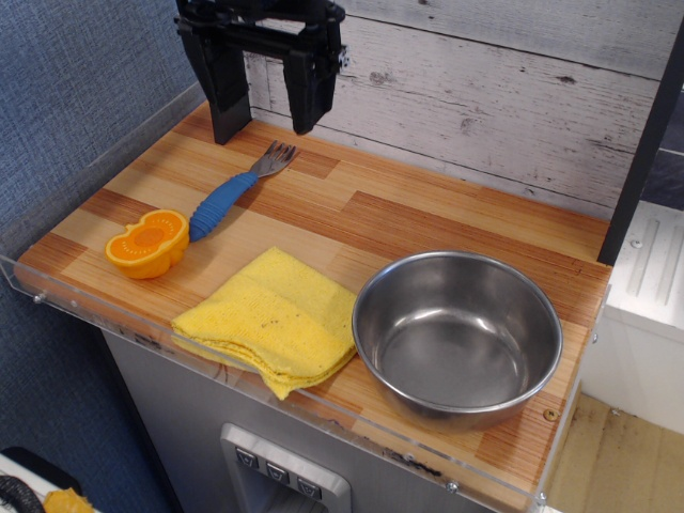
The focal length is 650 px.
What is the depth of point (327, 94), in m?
0.344
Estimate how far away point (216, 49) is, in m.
0.345
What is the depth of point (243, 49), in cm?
33.4
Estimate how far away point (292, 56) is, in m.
0.306
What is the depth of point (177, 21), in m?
0.346
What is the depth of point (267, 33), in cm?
32.6
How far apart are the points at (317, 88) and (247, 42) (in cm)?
4.2
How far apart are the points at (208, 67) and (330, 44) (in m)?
0.076
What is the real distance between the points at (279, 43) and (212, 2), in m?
0.038
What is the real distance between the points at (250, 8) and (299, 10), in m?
0.024
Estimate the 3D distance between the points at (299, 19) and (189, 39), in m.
0.070
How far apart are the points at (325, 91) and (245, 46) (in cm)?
4.7
